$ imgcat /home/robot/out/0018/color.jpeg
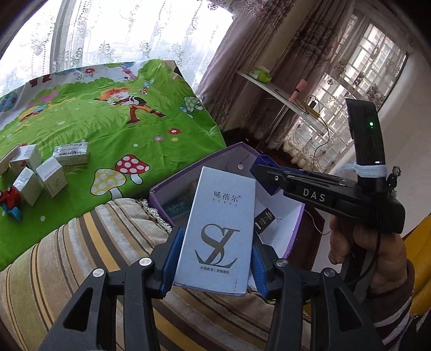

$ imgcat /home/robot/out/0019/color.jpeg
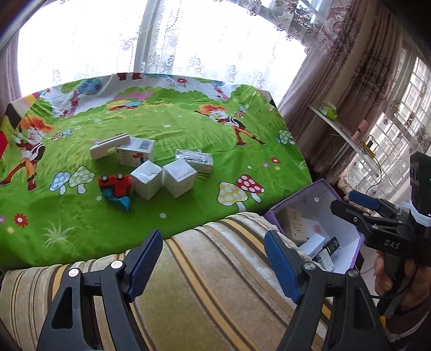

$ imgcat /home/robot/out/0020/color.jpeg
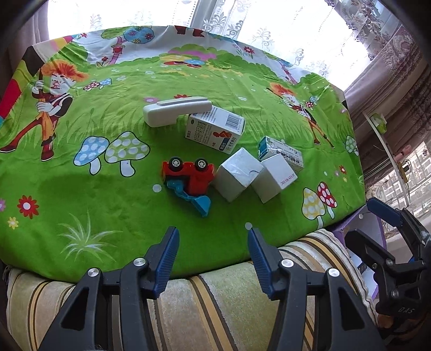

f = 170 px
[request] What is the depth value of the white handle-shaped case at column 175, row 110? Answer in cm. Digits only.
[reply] 17.6
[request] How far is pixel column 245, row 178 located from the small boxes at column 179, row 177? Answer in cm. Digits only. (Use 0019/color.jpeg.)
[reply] 15.9
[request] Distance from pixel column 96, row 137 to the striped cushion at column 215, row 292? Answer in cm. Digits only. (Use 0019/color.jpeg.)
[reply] 39.1
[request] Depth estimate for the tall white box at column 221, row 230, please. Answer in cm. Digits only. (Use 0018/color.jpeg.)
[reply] 9.6
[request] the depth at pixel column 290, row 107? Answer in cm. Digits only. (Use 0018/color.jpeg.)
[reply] 79.6
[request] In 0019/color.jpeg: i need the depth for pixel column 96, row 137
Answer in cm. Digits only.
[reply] 31.0
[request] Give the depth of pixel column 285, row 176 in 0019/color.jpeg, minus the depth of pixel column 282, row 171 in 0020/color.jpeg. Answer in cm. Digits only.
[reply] 21.3
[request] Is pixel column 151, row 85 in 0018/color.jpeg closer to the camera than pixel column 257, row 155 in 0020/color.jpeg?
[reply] no
